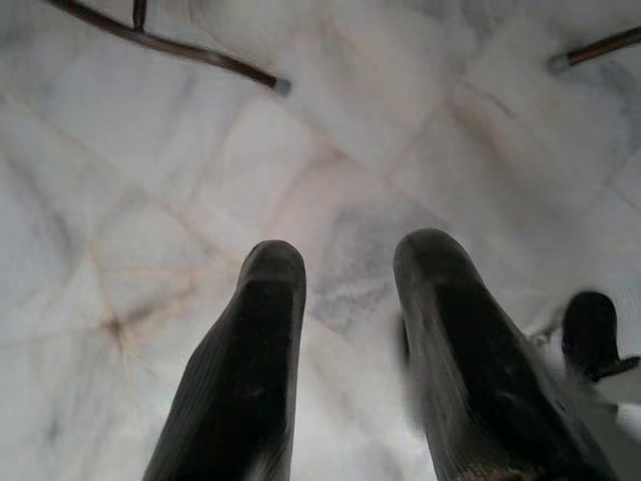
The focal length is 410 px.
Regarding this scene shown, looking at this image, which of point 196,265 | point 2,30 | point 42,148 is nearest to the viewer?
point 196,265

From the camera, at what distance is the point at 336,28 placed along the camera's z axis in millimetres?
671

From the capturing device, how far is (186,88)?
2.313ft

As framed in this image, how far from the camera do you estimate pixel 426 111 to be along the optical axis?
0.649 meters

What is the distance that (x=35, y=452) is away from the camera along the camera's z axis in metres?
0.701

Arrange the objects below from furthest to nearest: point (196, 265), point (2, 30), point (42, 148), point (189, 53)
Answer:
point (2, 30)
point (42, 148)
point (196, 265)
point (189, 53)

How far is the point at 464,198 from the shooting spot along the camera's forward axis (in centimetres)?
63.6

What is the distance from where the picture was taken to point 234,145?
68.3 centimetres

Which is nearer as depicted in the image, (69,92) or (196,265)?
(196,265)

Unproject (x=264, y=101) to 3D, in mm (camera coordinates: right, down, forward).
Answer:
(-100, -230, 679)

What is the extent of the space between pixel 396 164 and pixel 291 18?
30.4 centimetres

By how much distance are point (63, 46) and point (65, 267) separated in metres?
0.465

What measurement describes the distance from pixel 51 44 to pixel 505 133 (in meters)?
0.903

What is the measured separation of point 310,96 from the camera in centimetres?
67.0

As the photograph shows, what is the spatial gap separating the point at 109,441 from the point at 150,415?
88 mm

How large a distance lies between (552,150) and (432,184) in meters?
0.189

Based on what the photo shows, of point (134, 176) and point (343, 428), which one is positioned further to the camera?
point (134, 176)

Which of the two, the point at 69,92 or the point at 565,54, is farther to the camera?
the point at 69,92

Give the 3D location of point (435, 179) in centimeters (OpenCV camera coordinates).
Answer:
(17.4, -9.4, 64.2)

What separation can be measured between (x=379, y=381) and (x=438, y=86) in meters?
0.476

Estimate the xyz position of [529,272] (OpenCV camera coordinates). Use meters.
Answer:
(0.313, 0.050, 0.621)

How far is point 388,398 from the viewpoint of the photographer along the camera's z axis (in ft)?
2.083

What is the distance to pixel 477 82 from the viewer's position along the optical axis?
0.641 m
